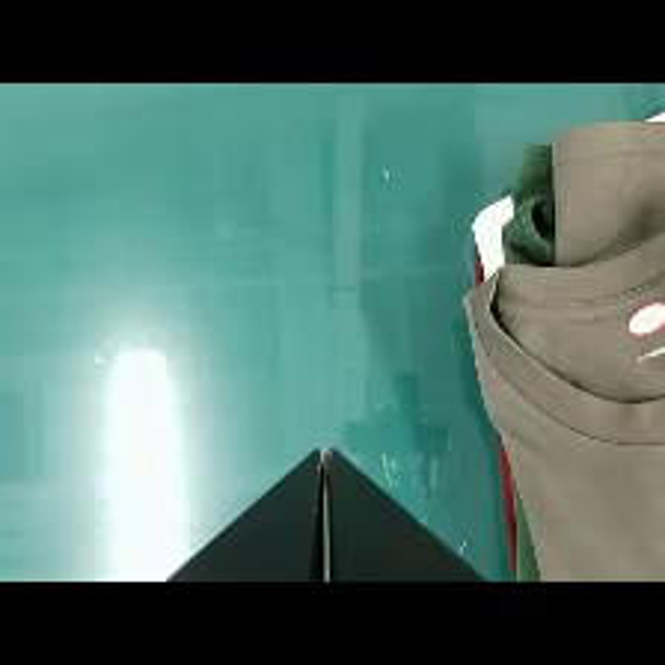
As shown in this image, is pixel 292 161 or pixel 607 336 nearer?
pixel 607 336

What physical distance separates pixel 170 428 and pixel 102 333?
0.086m

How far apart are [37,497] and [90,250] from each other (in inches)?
7.19

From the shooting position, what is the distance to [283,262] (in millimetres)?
482

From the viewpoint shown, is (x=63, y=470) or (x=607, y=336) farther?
(x=63, y=470)

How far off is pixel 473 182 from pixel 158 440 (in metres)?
0.286

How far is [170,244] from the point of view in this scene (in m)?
0.491

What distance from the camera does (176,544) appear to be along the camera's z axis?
1.569 feet

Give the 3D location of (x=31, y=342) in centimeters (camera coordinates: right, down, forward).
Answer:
(-18.8, -2.0, 49.7)

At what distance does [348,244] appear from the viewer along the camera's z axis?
1.569 ft

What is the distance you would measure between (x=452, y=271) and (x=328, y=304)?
89 millimetres

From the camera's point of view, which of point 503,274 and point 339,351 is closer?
point 503,274

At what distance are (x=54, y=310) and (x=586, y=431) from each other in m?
0.366

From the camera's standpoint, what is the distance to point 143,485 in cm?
48.3

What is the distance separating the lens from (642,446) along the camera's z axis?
303mm

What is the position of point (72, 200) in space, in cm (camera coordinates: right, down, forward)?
(-15.9, -12.5, 50.1)

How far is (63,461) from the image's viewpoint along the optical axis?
19.30 inches

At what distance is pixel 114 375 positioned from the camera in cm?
49.0

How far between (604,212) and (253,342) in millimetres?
240

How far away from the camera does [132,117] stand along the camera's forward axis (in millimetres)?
500

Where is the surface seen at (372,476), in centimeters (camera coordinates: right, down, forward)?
(5.7, 7.3, 46.6)
